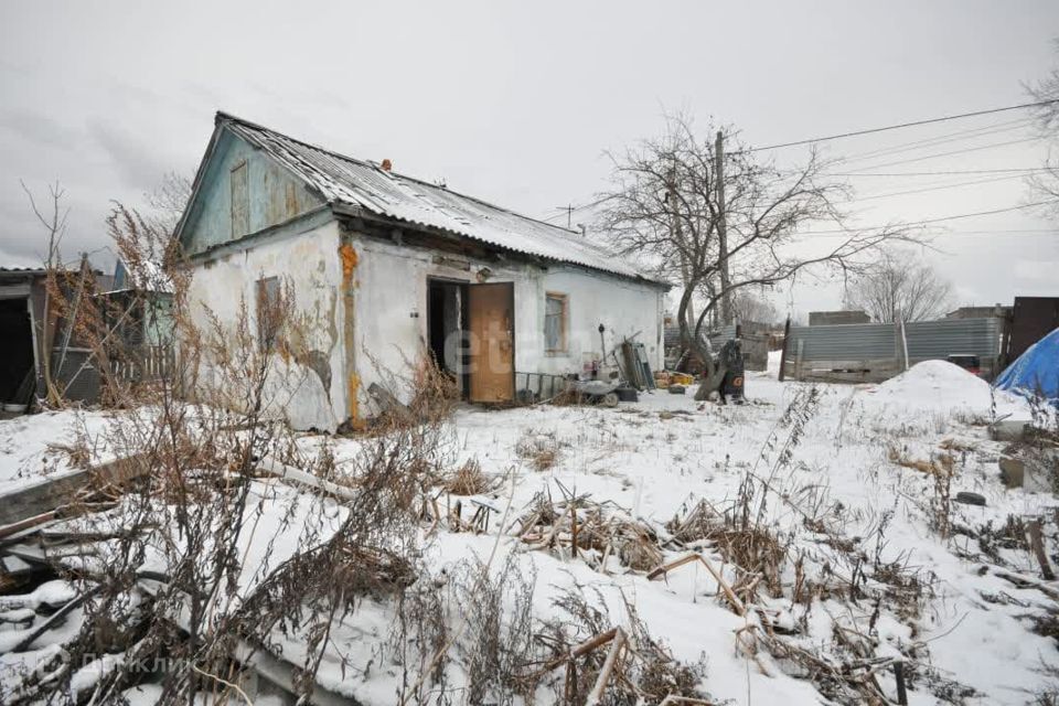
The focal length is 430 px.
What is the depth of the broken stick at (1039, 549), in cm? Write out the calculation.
Edges: (1033, 519), (1048, 580)
Physical size ≈ 31.9 cm
Apparent size = √((1048 − 1033)² + (580 − 519)²) = 63 px
Depth = focal length × physical size / apparent size = 430 × 31.9 / 63 = 217.7 cm
